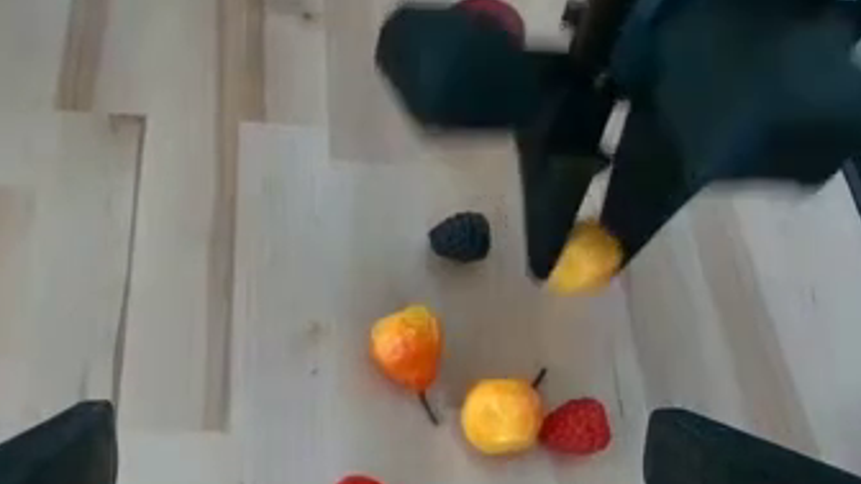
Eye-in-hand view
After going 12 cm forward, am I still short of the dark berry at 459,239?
Yes.
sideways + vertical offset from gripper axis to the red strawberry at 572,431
Right by 9.2 cm; down by 10.6 cm.
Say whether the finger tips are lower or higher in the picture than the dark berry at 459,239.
Lower.
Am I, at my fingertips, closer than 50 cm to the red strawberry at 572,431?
Yes.
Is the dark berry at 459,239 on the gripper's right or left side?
right
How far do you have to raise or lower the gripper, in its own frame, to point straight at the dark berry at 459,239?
Down by 4.6 cm.
